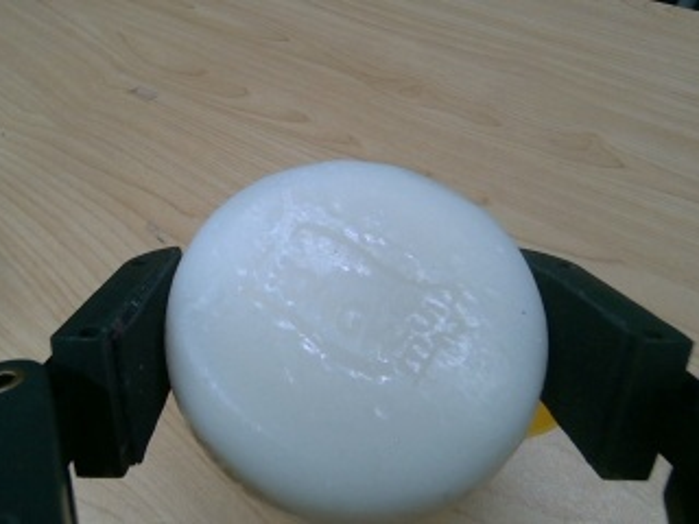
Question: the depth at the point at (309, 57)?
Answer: That's 323 mm.

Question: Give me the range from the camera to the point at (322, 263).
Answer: That's 77 mm.

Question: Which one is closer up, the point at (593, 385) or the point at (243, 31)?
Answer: The nearer one is the point at (593, 385).

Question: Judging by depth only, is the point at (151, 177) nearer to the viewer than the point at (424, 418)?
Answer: No.

